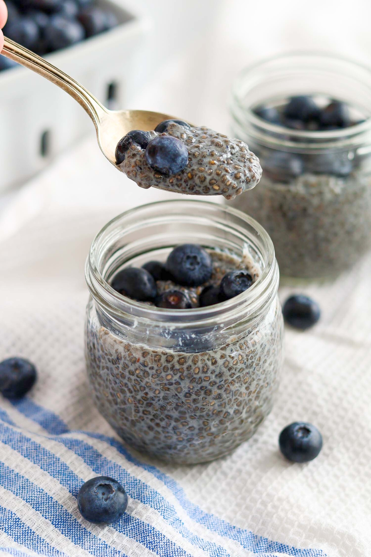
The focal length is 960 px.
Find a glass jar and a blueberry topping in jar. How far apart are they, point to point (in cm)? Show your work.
Glass jar: pixel (187, 347), depth ≈ 30.0 cm
Blueberry topping in jar: pixel (135, 284), depth ≈ 32.4 cm
Difference in the image plane ≈ 2.6 cm
Depth difference = 32.4 − 30.0 = 2.4 cm
Total distance = √(difference in the image plane² + depth difference²) = √(2.6² + 2.4²) = 3.5 cm
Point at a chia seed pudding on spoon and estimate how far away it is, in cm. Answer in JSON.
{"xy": [188, 161], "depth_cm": 30.3}
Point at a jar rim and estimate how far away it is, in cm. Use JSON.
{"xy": [190, 314], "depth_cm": 29.2}
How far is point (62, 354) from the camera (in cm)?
38.5
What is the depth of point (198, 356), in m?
0.299
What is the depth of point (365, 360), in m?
0.387
